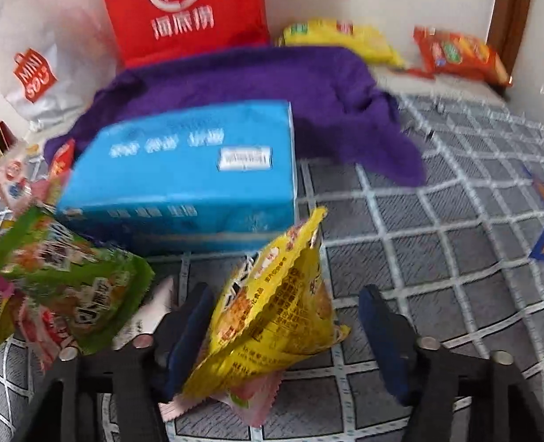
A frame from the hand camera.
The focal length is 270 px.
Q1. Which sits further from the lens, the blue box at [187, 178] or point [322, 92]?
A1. point [322, 92]

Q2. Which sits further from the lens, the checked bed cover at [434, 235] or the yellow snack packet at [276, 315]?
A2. checked bed cover

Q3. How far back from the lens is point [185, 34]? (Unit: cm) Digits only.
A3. 31

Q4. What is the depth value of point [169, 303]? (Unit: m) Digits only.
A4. 0.12

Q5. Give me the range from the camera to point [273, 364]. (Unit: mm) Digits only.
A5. 82

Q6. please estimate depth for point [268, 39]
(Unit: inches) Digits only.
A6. 13

